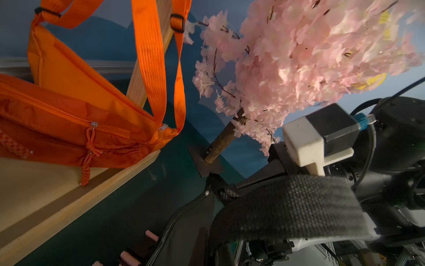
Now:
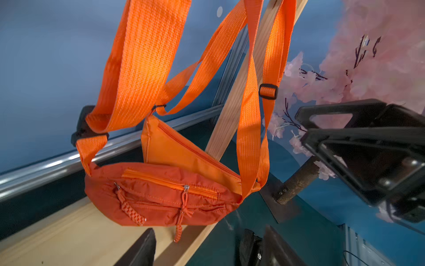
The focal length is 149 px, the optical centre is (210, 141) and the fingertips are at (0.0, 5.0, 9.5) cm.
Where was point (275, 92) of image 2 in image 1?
[182, 24]
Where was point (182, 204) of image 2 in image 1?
[86, 140]
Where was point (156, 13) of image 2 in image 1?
out of view
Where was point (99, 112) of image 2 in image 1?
out of view
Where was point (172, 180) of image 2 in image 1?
[74, 114]
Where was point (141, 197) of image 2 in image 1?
[23, 125]
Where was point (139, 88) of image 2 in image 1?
out of view
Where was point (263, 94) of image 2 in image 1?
[173, 25]
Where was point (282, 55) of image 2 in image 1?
out of view
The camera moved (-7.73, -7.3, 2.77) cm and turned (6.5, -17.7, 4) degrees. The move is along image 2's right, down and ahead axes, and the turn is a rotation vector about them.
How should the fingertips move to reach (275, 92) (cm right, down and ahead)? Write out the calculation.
In image 1: (182, 24)
Lens distortion: small
Without the rotation = (182, 24) rotated by (-6.5, 17.7, -4) degrees = (222, 51)
Parallax in x = 222 - 275 = -53 px
Pixels from centre = 222 - 210 = 12 px
Depth = (focal length * move right - pixels from centre * move ahead) / parallax = (149 * (-7.73) - 12 * 2.77) / (-53) = (-1151.77 - 33.24) / (-53) = -1185.01 / (-53) = 22.4 cm
Right of the camera ≈ 9.8 cm
Down from the camera ≈ -6.9 cm
Offset = (right, down, depth) - fingertips = (9.8, -6.9, 22.4) - (0.0, 5.0, 9.5) = (9.8, -11.9, 12.9) cm
Between the fingers? no
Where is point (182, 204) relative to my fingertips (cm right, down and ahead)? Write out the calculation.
In image 1: (86, 140)
Lens distortion: small, but non-square pixels can throw off triangulation
Depth by eye ≈ 30.0 cm
Right of the camera ≈ -5.6 cm
Down from the camera ≈ 11.7 cm
Offset = (right, down, depth) - fingertips = (-5.6, 11.7, 30.0) - (0.0, 5.0, 9.5) = (-5.6, 6.7, 20.5) cm
Between the fingers? no
